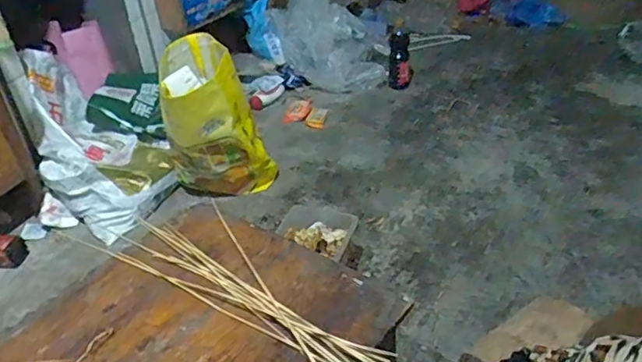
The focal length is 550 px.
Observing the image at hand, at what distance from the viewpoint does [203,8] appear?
199.4 centimetres

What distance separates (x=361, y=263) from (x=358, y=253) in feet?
0.12

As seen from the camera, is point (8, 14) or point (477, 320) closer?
point (477, 320)

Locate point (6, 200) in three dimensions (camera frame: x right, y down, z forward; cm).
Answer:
(-83.2, 5.1, 146.6)

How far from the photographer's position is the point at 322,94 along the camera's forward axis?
2.20m

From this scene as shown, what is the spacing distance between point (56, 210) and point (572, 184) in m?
1.48

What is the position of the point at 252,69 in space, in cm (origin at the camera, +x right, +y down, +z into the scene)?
(-29.4, -47.6, 235.9)

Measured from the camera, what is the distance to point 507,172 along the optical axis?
1718mm

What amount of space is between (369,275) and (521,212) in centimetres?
50.5

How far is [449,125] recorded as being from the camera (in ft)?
6.77

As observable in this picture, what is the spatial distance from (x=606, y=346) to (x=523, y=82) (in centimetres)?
240.1

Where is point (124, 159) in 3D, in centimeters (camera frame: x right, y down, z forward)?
(-62.4, -6.8, 175.7)

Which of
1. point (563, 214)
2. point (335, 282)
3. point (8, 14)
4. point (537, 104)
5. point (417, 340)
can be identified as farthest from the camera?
point (537, 104)

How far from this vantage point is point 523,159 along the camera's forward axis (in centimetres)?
177.9

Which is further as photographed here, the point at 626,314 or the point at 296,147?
the point at 296,147

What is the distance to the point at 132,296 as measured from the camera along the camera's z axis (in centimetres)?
87.8

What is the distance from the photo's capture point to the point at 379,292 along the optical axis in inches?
33.56

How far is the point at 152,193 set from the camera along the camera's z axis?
1544mm

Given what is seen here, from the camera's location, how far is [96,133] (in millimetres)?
1768

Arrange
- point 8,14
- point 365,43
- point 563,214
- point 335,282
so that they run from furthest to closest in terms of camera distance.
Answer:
point 365,43 → point 8,14 → point 563,214 → point 335,282

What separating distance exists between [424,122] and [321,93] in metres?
0.43

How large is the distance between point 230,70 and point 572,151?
3.934ft

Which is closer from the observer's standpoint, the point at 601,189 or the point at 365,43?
the point at 601,189
